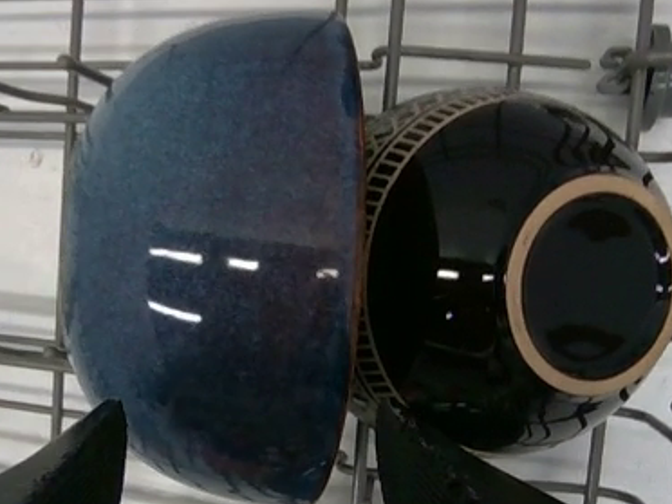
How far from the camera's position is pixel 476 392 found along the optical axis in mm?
183

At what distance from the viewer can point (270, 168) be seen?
144 mm

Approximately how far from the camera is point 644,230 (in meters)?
0.181

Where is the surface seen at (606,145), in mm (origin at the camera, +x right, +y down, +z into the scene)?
(67, -26, 189)

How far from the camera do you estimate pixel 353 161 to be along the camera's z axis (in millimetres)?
143

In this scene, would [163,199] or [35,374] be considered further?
[35,374]

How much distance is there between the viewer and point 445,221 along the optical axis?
0.178 m

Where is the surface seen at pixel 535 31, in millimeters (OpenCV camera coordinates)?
(74, -82, 281)

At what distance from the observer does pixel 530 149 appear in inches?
7.19

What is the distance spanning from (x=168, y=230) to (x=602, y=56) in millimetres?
191

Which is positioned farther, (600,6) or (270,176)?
(600,6)

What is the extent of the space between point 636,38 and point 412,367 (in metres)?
0.167

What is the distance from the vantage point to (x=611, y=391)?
0.182m

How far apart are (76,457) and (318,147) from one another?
7.5 centimetres

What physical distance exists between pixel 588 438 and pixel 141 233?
0.658ft

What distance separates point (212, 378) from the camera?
147 millimetres

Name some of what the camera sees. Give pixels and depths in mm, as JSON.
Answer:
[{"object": "black-and-cream bowl", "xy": [515, 273], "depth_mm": 172}, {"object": "blue bowl", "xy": [217, 255], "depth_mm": 143}]

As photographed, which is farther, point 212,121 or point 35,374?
point 35,374
